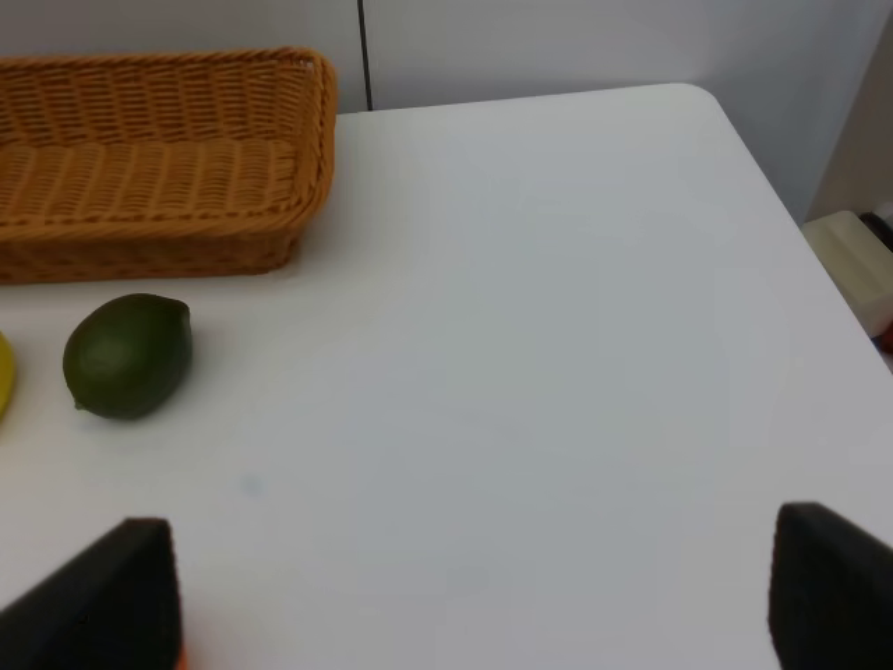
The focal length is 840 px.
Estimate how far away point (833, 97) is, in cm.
72.1
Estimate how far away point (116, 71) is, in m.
0.61
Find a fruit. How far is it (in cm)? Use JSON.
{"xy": [129, 352], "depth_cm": 44.4}
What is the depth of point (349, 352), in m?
0.50
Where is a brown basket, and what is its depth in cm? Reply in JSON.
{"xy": [169, 164], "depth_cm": 62.9}
